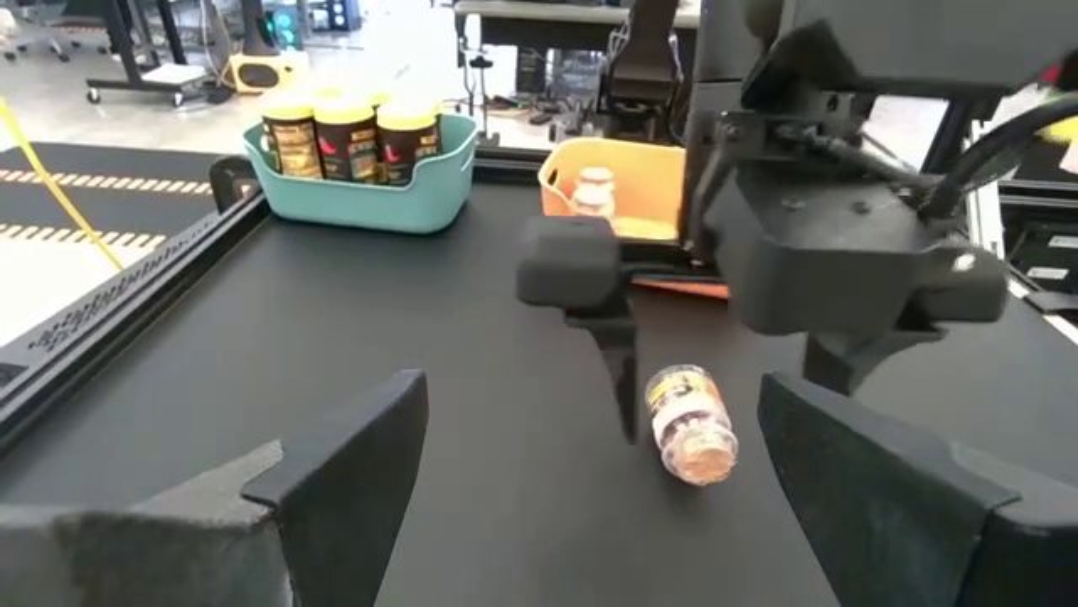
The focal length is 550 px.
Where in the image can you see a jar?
(691,427)
